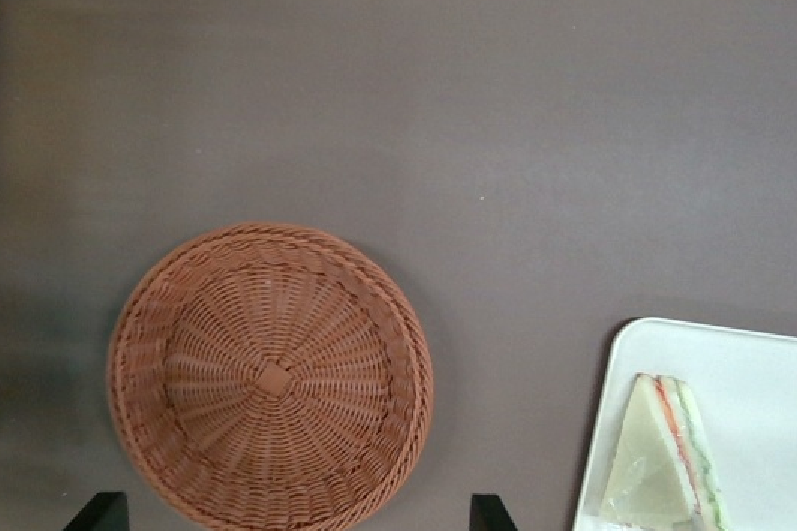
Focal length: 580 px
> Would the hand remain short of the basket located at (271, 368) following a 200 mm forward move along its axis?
yes
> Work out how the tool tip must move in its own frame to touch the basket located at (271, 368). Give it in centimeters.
5.8 cm to the left, then 6.4 cm down, then 39.1 cm forward
